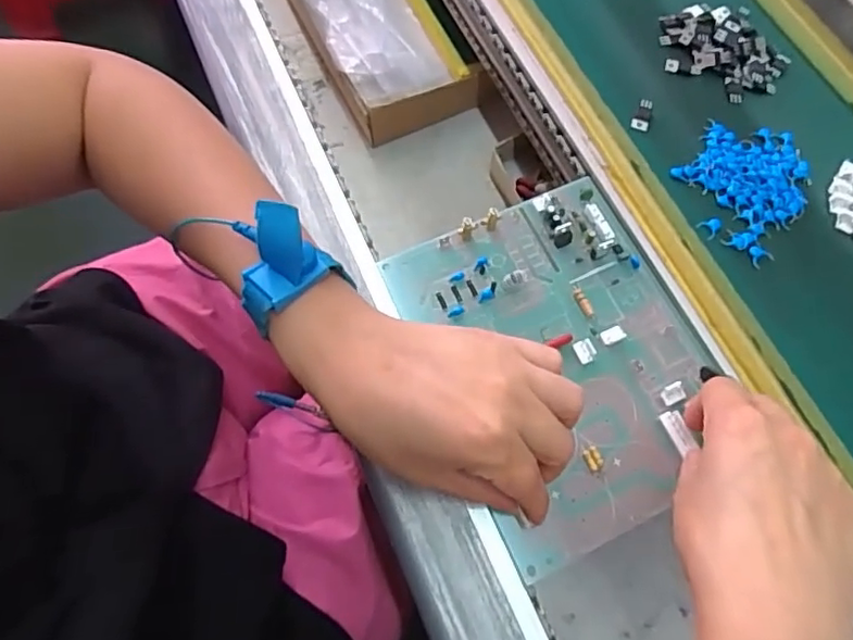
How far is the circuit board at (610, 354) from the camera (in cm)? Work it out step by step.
Edges: (494, 211), (640, 525)
Physical size: about 19.1 cm
Size in pixels = sqrt((640 - 494)^2 + (525 - 211)^2) = 346 px
Focal length: about 650 px
Depth = focal length * physical size / size in pixels = 650 * 19.1 / 346 = 35.9 cm
